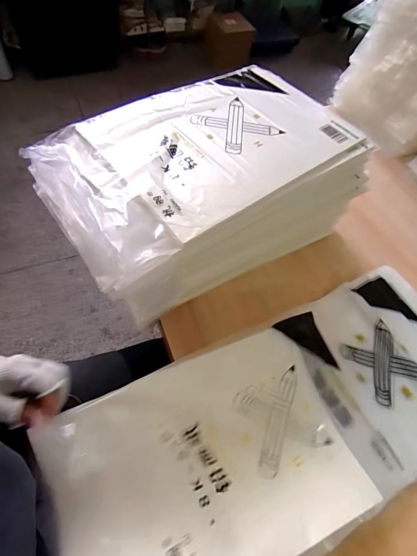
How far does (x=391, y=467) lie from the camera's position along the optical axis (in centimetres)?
45.6

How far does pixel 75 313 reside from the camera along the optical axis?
1.414 metres

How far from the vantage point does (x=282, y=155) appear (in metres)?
0.497

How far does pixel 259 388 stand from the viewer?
0.463m

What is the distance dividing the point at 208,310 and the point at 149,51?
227.3 cm

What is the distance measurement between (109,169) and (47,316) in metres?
1.128

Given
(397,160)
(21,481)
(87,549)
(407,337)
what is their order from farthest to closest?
(397,160) → (407,337) → (87,549) → (21,481)

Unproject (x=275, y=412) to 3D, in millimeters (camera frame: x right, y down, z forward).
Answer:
(91, 183, 459)

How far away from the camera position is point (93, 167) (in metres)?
0.447

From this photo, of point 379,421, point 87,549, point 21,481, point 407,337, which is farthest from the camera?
point 407,337

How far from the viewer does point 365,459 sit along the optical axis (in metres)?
0.465

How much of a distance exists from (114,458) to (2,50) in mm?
2490

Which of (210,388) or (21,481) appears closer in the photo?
(21,481)

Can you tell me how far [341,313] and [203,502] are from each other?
0.370m

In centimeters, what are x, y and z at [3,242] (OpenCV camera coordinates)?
(-92.8, -16.1, 152.4)

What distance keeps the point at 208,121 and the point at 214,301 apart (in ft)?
0.966

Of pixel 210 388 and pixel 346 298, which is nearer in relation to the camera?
pixel 210 388

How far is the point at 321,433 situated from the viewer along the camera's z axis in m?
0.459

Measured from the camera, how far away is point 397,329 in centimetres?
57.7

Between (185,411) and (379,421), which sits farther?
(379,421)

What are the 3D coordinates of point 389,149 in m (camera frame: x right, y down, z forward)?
(0.453, -0.323, 0.845)

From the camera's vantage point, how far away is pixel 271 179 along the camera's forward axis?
467 mm

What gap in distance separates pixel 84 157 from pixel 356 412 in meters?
0.535
